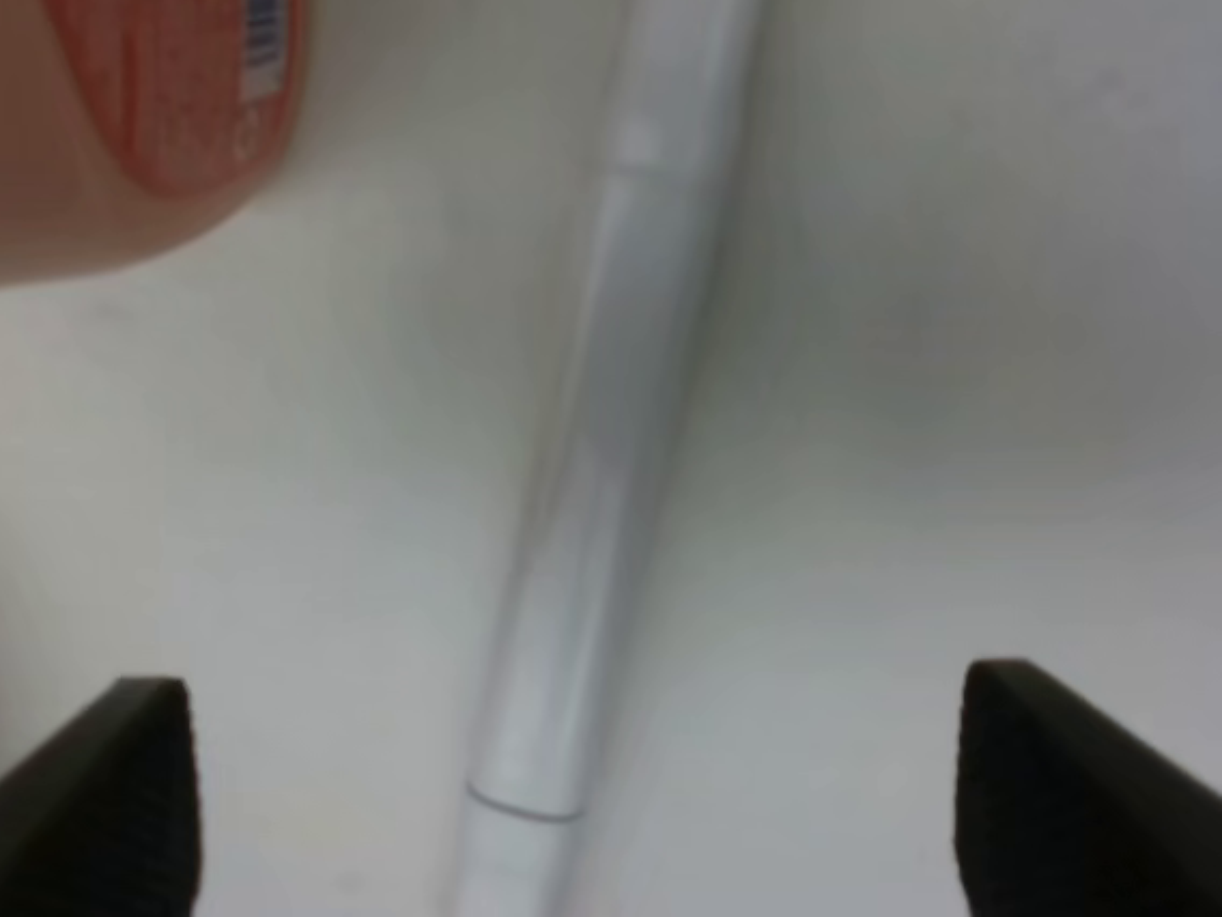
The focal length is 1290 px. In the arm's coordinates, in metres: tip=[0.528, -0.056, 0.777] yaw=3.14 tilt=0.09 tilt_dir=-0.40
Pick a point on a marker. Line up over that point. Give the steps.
Marker: at (631, 379)
Where the gripper would land: (601, 500)
Error right in the image ≈ 0.003 m
Error up in the image ≈ 0.016 m
Image right, in the arm's axes = (cos(yaw), sin(yaw)) = (cos(3.14), sin(3.14)) = (-1.000, 0.002)
Image up, in the arm's axes = (-sin(yaw), cos(yaw)) = (-0.002, -1.000)
Move = error right × image right + error up × image up = 0.003 × (-1.000, 0.002) + 0.016 × (-0.002, -1.000) = (-0.003, -0.016) m
New position = tip + move = (0.528, -0.056) + (-0.003, -0.016) = (0.525, -0.072) m
Length of the move = √((-0.003)² + (-0.016)²) = 0.016 m
Lined up before moving (within 0.02 m)? 0.016 < 0.02, so yes
